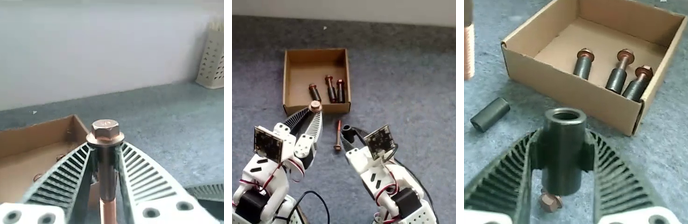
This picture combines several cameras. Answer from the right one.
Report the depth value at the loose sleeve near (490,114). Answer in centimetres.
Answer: It's 24.3 centimetres away.
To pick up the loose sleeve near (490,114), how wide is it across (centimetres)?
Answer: 1.8 centimetres or so.
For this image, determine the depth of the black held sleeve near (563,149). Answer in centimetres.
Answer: Close to 11.3 centimetres.
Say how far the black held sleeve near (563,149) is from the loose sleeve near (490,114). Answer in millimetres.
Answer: Approximately 150 millimetres.
